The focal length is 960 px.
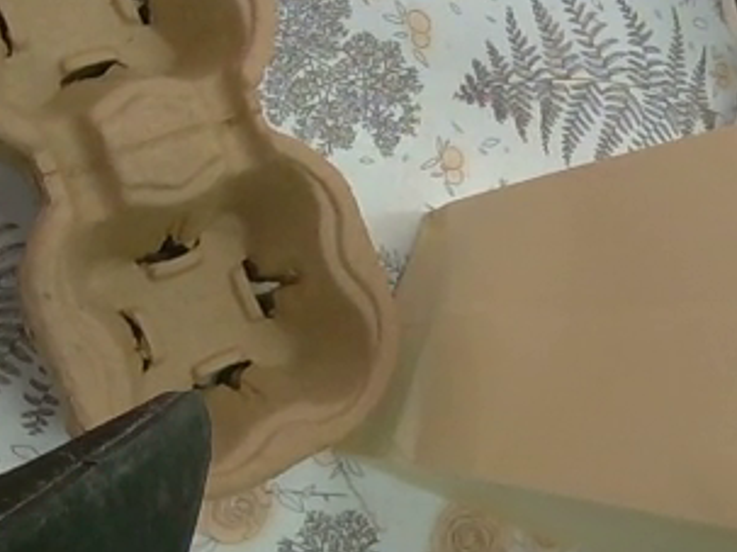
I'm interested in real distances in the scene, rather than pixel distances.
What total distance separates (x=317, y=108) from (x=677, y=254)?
192 millimetres

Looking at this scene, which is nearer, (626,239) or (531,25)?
(626,239)

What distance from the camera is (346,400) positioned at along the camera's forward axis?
31.3cm

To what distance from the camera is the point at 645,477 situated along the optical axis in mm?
219

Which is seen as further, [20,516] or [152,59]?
[152,59]

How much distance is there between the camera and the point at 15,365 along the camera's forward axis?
13.23 inches

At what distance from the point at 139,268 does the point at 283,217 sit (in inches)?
1.97

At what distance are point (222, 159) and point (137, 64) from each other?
2.22 inches

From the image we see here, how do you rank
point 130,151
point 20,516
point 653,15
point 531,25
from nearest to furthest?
point 20,516 → point 130,151 → point 531,25 → point 653,15

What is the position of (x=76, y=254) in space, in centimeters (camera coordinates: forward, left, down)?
(29.5, 8.5, -0.6)

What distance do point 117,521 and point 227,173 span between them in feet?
0.670

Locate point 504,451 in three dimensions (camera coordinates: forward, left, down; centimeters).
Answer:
(27.4, -4.0, 5.1)

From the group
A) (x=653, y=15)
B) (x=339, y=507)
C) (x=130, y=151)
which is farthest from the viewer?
(x=653, y=15)

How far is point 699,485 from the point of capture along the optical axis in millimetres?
203

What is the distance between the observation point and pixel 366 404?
314mm

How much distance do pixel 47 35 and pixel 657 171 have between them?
0.652ft

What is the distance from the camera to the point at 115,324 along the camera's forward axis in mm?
318

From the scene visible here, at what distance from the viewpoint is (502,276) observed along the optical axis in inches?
12.41

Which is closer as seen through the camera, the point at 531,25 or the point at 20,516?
the point at 20,516

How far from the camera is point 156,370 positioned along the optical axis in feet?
1.078

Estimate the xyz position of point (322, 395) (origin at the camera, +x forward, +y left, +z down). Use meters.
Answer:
(0.315, 0.014, 0.039)

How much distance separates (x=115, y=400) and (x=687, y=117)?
326mm

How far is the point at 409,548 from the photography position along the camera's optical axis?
0.392m
